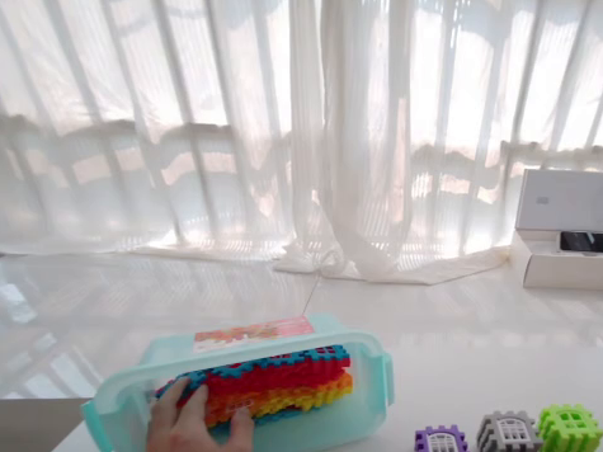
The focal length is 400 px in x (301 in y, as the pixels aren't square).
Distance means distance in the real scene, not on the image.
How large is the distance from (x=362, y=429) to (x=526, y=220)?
898 mm

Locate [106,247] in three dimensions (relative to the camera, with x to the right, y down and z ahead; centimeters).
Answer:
(-51.0, 9.3, 133.4)

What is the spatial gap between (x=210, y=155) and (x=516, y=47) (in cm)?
80.4

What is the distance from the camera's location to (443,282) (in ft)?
3.275

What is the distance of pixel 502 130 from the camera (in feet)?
3.146

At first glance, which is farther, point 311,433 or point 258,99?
point 258,99

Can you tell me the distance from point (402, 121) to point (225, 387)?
0.778m

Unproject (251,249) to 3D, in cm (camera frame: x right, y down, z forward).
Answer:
(-13.3, 9.1, 123.1)

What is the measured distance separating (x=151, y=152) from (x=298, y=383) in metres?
0.921

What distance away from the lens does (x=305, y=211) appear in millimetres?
1129

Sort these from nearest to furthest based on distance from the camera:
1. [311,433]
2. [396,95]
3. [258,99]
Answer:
[311,433] → [396,95] → [258,99]

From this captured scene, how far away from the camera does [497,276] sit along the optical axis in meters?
1.041

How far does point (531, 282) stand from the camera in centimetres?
88.5

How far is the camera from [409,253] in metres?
1.127

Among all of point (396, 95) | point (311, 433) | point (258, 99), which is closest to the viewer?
point (311, 433)

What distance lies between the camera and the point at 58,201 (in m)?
1.294

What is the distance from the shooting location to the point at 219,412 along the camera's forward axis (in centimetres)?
45.3

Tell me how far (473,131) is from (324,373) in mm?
832

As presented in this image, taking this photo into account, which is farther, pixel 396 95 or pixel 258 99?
pixel 258 99

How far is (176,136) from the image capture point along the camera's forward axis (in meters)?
1.161

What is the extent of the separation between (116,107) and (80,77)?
0.285ft

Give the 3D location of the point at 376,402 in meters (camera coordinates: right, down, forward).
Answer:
(0.077, 0.263, 0.420)
